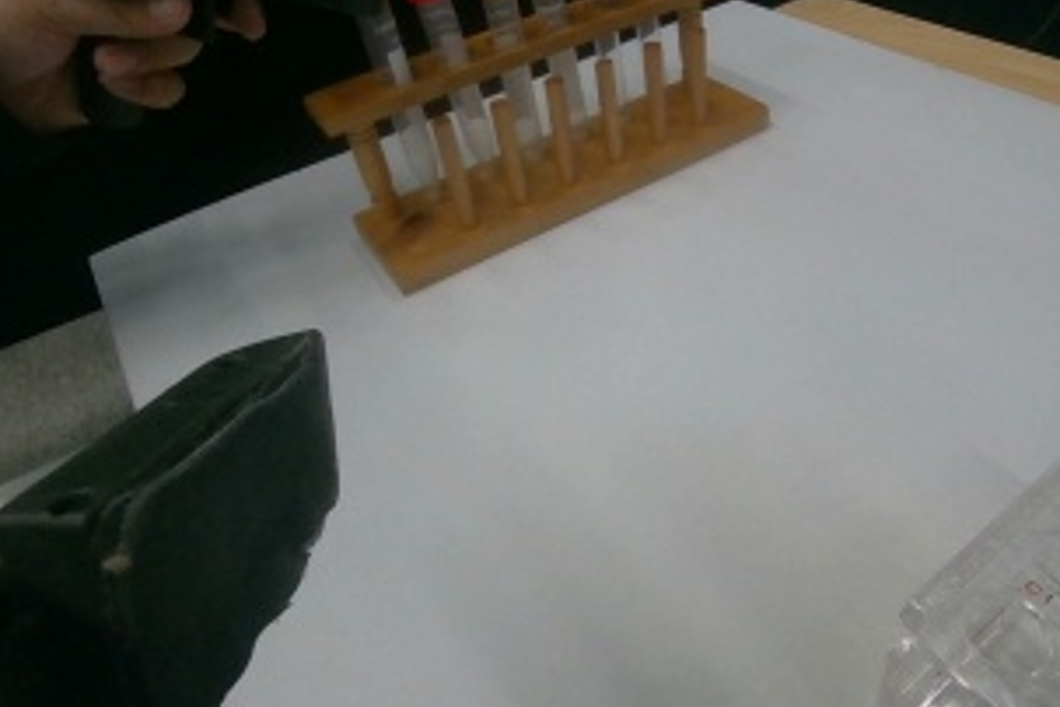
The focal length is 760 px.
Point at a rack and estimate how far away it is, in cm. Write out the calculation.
Location: (439, 225)
Edges: (369, 189), (704, 55)
Span in pixels = √((704 − 369)² + (189 − 55)²) = 361 px
Actual span ≈ 20.2 cm
Depth = focal length × actual span / span in pixels = 760 × 20.2 / 361 = 42.5 cm
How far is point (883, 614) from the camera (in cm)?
23.2
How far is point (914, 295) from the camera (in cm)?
33.7
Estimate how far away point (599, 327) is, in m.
0.344
